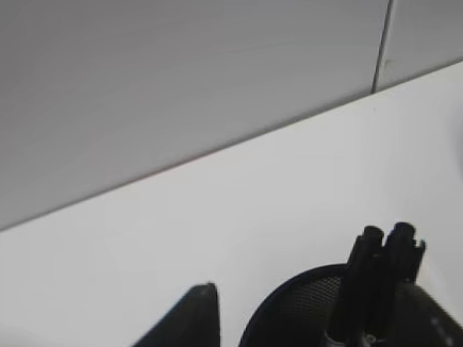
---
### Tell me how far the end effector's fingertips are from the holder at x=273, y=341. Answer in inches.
About 3.2 in.

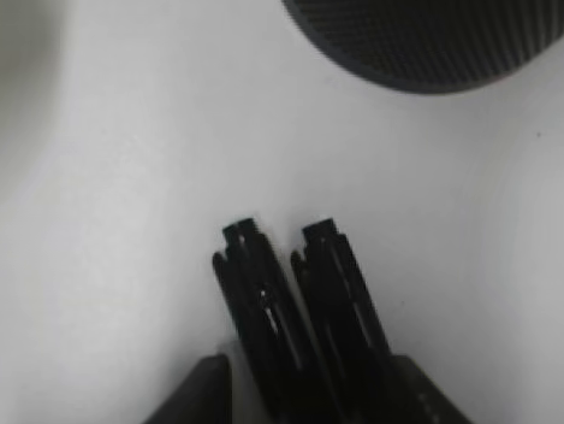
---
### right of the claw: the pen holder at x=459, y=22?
Yes.

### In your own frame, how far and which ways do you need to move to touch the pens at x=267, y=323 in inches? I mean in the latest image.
Left: 0.3 in / up: 0.7 in / forward: 0.3 in.

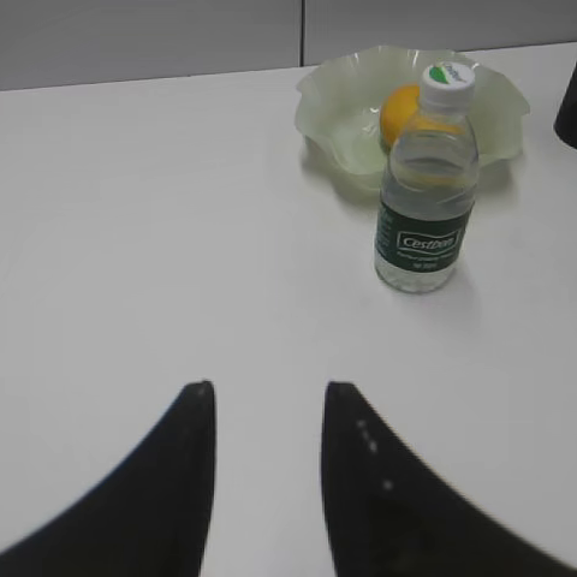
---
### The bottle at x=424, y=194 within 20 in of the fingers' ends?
Yes.

